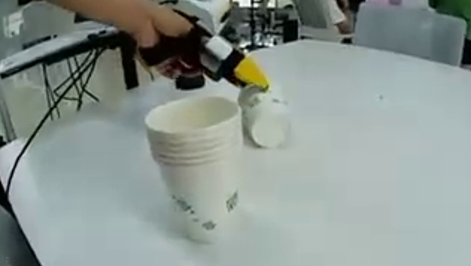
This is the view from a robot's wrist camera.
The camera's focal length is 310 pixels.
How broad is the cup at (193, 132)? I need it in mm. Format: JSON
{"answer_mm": 59}
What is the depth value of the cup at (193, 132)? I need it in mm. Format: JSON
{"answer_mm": 199}
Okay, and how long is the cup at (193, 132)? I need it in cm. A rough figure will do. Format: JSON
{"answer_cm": 12}
